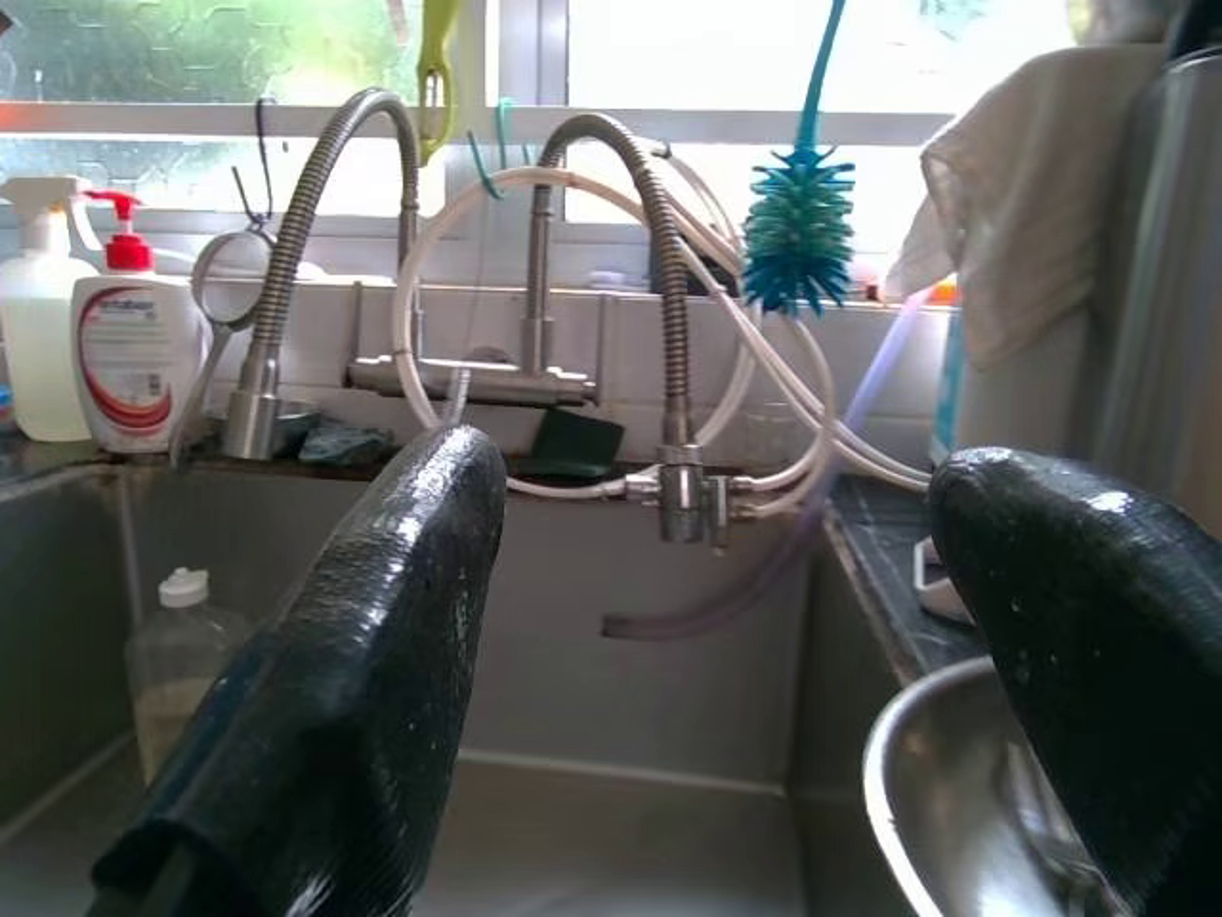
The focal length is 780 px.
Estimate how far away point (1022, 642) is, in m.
0.081
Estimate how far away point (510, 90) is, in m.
0.574
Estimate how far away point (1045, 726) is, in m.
0.078
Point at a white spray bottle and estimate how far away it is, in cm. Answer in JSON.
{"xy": [41, 277], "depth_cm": 56.8}
